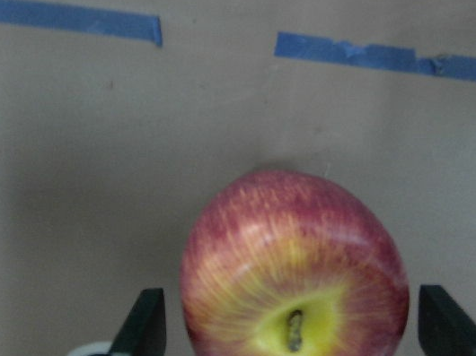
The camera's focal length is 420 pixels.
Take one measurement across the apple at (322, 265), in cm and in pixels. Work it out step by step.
Physical span ≈ 7.1 cm
Endpoints: (181, 265), (402, 265)
Apparent span = 402 − 181 = 221 px
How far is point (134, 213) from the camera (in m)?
0.181
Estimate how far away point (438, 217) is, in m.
0.191
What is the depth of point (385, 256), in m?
0.129
